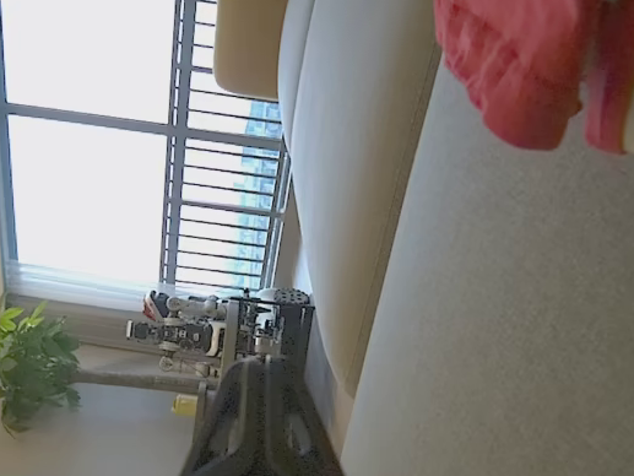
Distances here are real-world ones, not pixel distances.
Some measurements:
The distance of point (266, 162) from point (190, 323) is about 1.45 m.
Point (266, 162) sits 4.23 m from the camera.
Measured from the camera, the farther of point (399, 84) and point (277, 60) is point (277, 60).
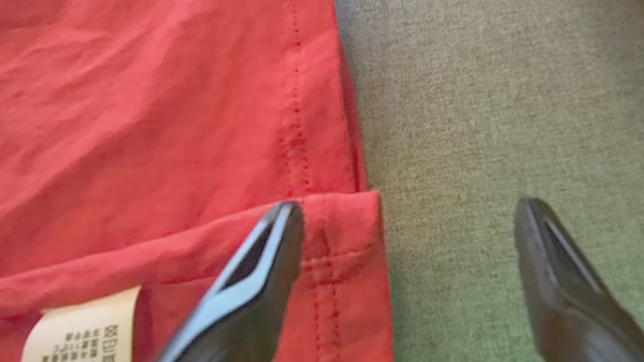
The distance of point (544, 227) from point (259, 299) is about 0.05 m.
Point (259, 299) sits 0.09 m from the camera.
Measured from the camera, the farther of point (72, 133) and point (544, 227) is point (72, 133).
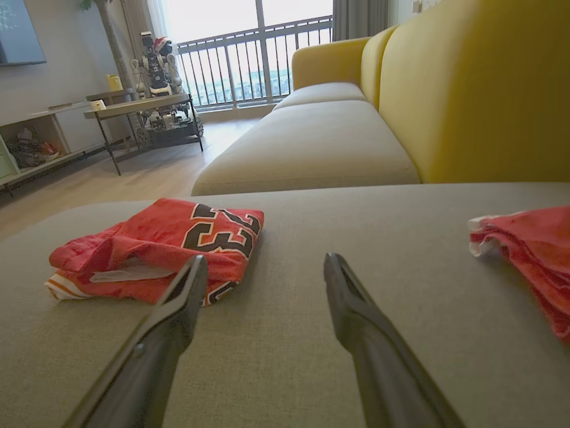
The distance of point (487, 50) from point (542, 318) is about 0.48 m.
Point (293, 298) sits 0.26 m from the camera.
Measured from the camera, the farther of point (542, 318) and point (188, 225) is point (188, 225).
